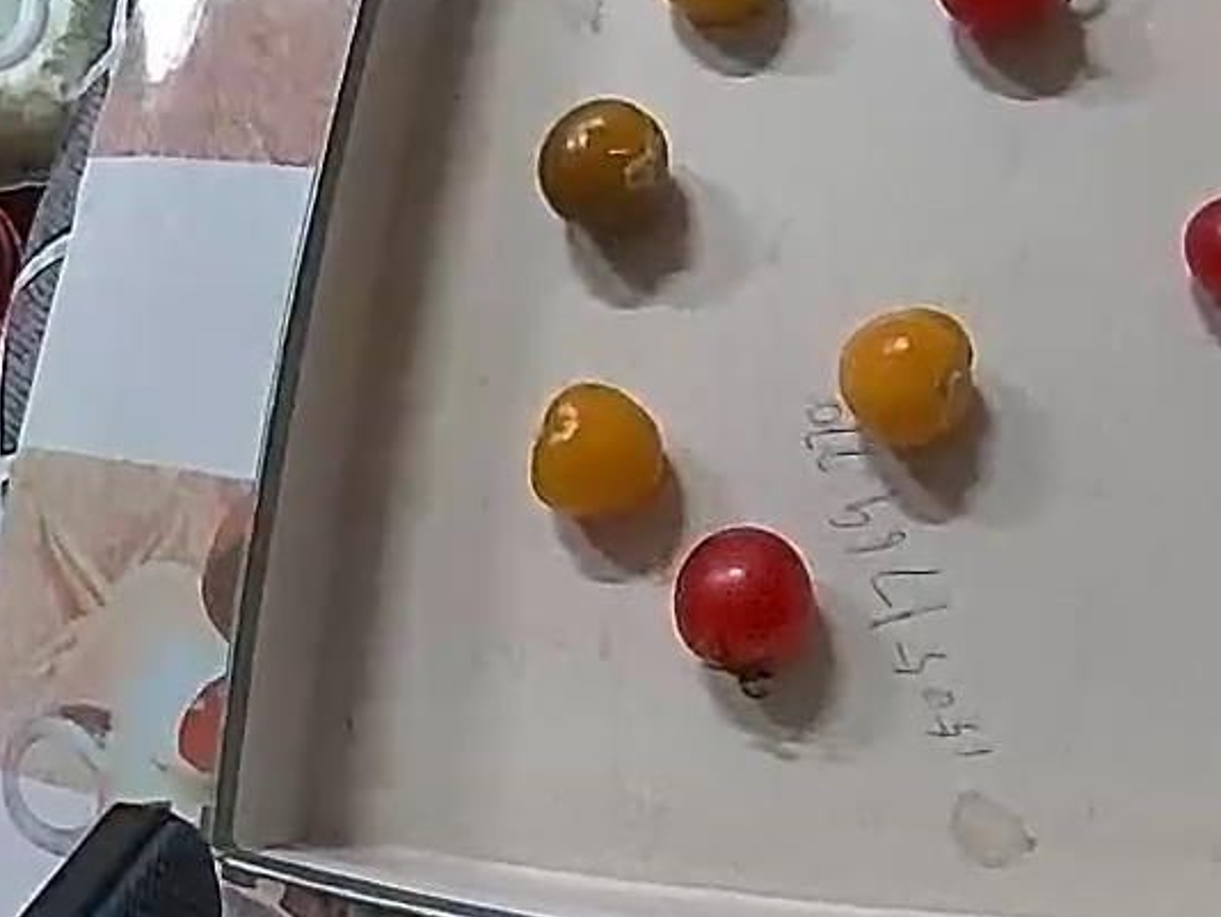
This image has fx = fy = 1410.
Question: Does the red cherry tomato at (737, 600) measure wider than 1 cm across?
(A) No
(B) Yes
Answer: (B)

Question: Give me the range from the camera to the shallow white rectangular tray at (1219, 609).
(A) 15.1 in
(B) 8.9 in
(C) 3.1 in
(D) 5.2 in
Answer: (B)

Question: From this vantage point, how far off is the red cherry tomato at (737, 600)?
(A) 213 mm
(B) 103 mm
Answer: (A)

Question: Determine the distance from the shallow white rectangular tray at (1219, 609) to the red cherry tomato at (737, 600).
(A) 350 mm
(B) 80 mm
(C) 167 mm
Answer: (B)

